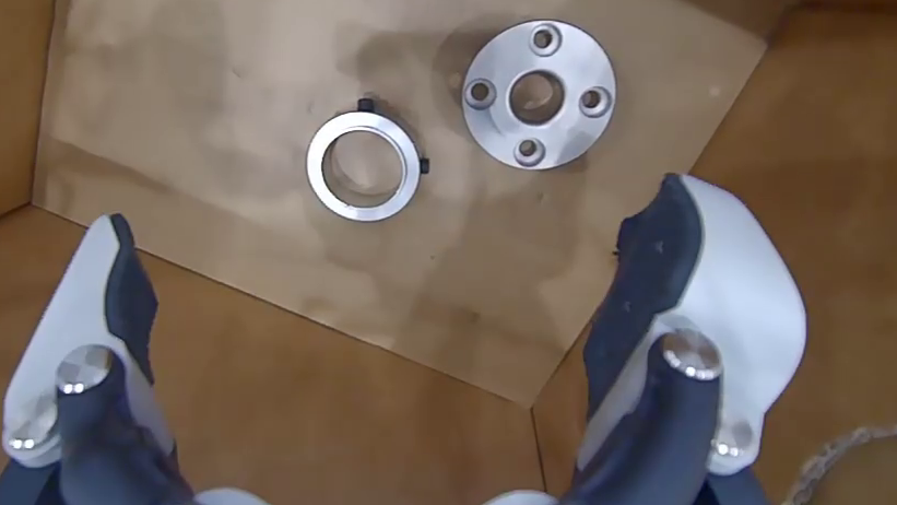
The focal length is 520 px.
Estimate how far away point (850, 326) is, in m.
0.120
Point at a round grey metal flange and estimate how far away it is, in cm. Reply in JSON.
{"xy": [541, 87], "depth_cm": 20.2}
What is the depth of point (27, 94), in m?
0.238
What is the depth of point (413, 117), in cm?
22.6
